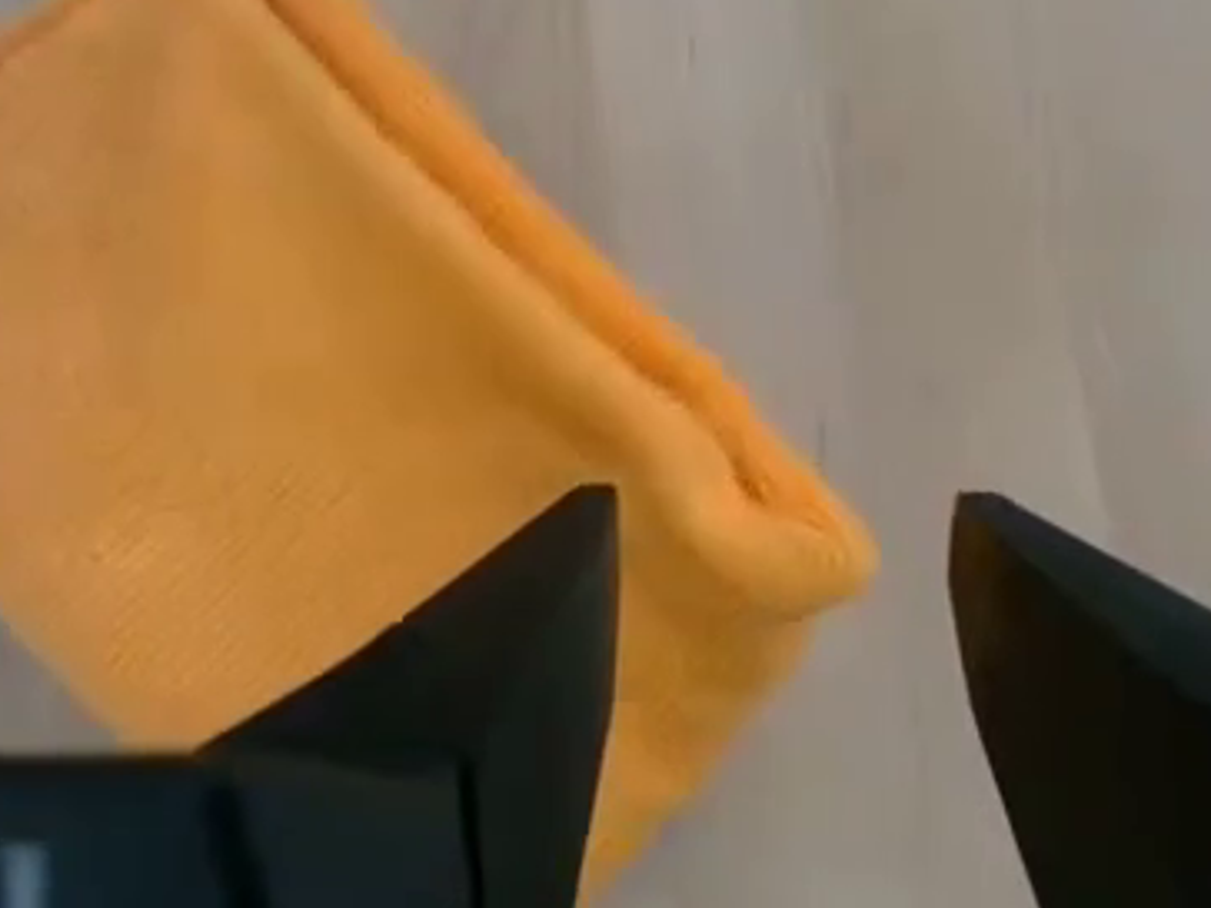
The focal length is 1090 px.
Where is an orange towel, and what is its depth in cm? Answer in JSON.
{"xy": [231, 337], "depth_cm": 17.2}
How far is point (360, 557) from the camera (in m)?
0.172
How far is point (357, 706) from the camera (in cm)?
6.5
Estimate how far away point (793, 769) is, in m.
0.186
